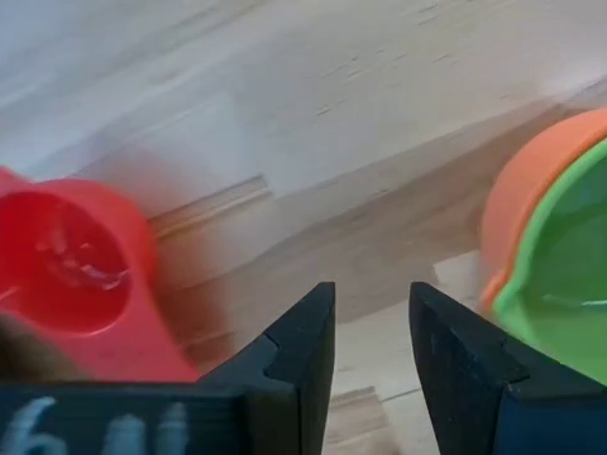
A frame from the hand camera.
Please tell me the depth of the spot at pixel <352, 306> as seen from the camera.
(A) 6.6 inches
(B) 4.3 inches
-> A
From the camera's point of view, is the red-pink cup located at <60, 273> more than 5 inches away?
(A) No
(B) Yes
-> B
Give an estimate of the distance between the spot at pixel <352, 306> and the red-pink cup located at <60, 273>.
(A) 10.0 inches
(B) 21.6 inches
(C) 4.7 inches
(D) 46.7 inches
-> C
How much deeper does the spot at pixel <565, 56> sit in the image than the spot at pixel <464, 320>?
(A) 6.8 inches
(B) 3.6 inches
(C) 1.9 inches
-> C
